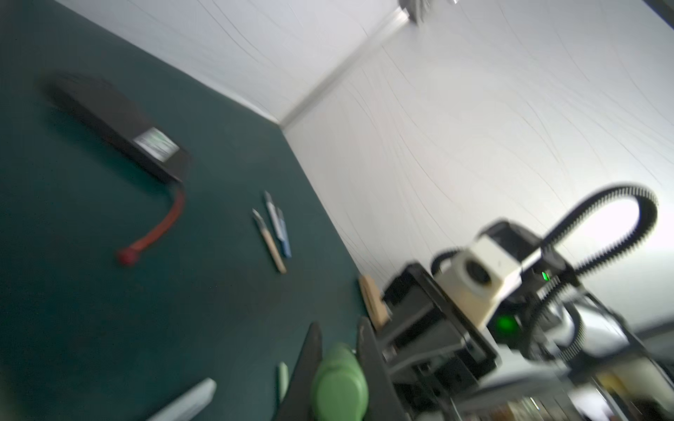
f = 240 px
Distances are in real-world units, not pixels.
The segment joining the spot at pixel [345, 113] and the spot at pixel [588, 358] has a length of 30.9 inches.
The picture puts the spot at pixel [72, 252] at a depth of 8.5 inches.
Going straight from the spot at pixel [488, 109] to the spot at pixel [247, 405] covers 32.5 inches.
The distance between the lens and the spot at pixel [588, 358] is 14.7 inches.
